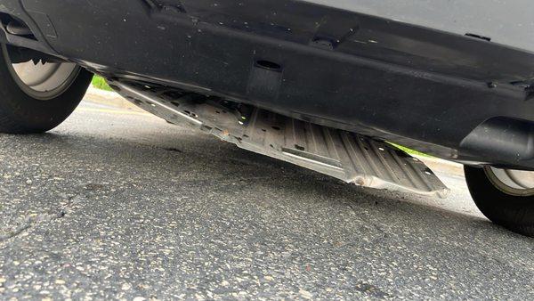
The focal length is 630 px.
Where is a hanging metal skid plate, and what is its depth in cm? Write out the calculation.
Position in the image: (291, 140)
Opposite edges: (112, 84), (446, 188)
Apparent size = √((446 − 112)² + (188 − 84)²) = 350 px
Real size ≈ 130.0 cm
Distance from the camera = focal length × real size ÷ apparent size = 630 × 130.0 ÷ 350 = 234.0 cm
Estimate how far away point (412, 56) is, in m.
1.944
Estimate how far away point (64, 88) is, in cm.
250.4
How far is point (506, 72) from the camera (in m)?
1.937
